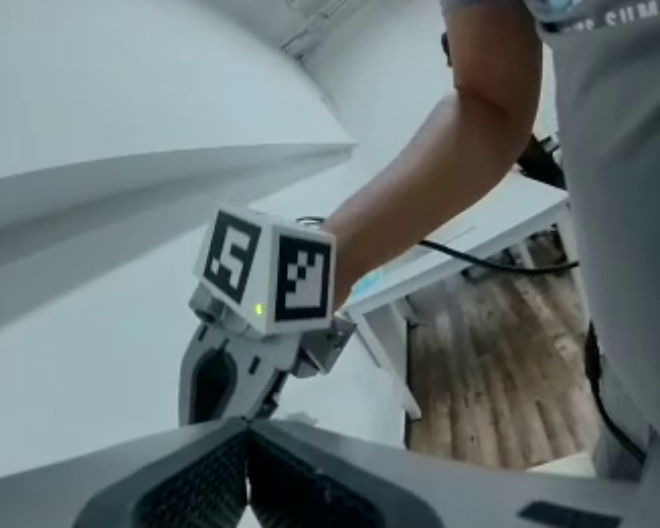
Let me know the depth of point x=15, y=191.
0.276m

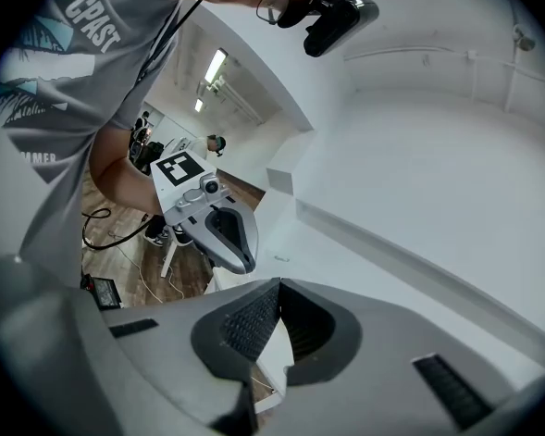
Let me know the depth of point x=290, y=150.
1.240m

